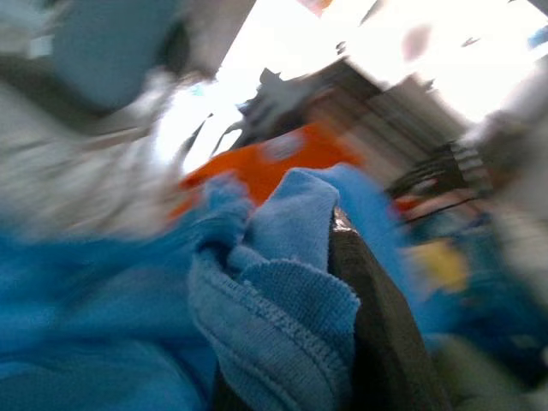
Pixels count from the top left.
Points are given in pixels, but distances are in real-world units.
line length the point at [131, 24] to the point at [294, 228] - 105.9 cm
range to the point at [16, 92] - 83.1 cm
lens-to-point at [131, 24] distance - 93.2 cm
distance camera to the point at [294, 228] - 7.3 cm
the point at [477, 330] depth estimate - 89.3 cm
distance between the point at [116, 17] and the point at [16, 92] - 31.7 cm
